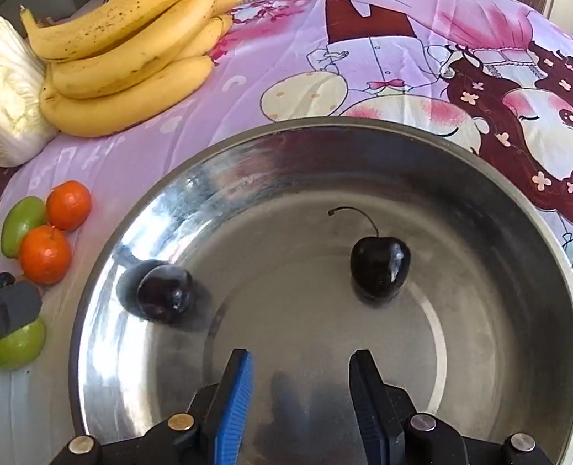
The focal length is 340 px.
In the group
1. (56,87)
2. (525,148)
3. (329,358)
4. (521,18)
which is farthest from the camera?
(521,18)

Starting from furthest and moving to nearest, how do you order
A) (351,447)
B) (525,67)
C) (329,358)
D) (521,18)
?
(521,18), (525,67), (329,358), (351,447)

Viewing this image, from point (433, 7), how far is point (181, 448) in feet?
1.310

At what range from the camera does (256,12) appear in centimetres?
32.6

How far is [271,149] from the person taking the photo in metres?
0.175

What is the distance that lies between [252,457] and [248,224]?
11.8 centimetres

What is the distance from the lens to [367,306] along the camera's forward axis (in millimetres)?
152

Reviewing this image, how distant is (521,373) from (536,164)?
0.126 metres

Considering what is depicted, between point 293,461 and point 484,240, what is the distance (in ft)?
0.444

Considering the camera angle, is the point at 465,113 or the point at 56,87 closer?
the point at 465,113

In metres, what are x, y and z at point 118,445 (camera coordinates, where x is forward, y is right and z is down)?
(0.065, -0.044, 0.052)

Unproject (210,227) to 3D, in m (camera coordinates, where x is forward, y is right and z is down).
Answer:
(0.183, -0.042, -0.003)

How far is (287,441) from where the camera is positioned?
128mm

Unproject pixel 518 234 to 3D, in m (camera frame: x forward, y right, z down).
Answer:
(0.127, 0.104, -0.002)

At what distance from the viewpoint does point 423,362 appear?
0.438ft

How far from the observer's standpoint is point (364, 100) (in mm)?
207

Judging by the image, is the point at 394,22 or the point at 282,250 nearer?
the point at 282,250

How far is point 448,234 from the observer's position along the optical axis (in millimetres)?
155

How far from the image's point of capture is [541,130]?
0.173 meters

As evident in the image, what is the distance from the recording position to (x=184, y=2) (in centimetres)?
22.7

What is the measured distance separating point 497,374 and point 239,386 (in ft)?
0.371

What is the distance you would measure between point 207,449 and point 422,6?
39.4 cm
